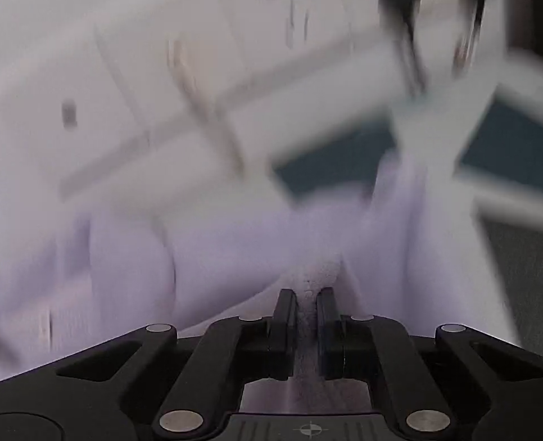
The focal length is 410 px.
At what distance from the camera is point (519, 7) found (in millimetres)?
308

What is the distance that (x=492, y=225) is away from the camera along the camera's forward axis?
0.725 ft

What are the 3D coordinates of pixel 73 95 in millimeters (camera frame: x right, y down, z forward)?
(-127, -77, 240)

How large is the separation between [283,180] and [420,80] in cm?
14.5

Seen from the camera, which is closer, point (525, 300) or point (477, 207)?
point (525, 300)

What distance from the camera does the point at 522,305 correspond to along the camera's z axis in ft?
0.599

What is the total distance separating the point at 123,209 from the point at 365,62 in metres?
0.211

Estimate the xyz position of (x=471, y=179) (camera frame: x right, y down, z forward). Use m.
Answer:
(0.128, -0.025, 0.249)

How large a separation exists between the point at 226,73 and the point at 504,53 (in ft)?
0.884

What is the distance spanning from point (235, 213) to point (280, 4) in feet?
0.480

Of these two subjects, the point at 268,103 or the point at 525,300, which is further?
the point at 268,103

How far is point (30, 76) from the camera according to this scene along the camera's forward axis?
22.2 cm

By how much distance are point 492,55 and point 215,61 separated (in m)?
0.258

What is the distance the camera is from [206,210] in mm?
310

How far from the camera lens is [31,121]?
237 millimetres

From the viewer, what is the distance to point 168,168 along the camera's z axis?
29.3 centimetres

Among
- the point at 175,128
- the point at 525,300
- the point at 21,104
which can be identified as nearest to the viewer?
the point at 525,300

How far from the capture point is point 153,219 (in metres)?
0.310

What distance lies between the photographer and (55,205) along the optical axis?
0.276 m

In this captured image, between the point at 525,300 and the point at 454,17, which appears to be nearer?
the point at 525,300

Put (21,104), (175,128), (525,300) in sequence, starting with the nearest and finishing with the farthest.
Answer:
(525,300) → (21,104) → (175,128)

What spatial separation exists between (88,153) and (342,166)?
0.583 ft

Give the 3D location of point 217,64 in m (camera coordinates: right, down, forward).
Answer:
(-0.036, -0.101, 0.262)
